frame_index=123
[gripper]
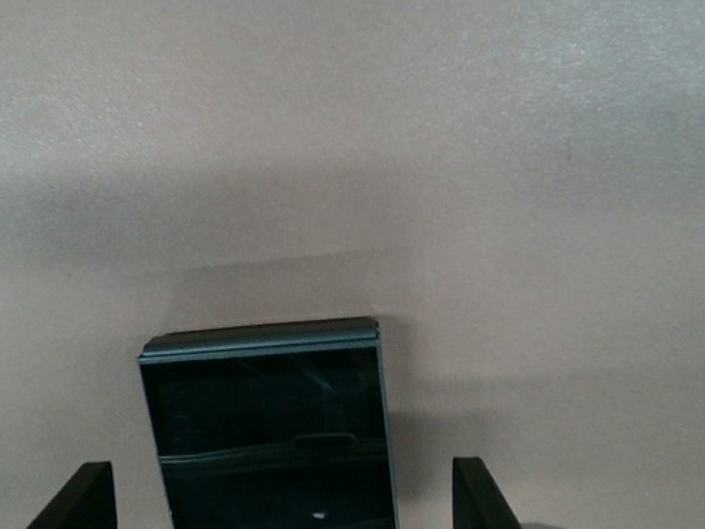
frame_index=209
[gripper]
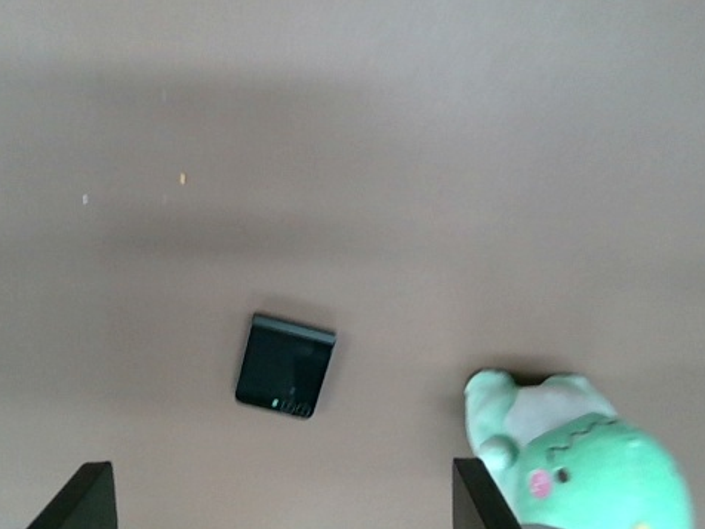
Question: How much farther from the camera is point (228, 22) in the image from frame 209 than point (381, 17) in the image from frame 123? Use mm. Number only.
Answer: 246

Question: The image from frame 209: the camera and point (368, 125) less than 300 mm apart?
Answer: No.

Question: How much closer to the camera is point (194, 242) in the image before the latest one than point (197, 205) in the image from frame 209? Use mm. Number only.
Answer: 275

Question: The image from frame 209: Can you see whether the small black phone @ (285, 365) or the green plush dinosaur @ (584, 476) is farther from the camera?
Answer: small black phone

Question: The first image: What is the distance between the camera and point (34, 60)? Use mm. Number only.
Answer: 161

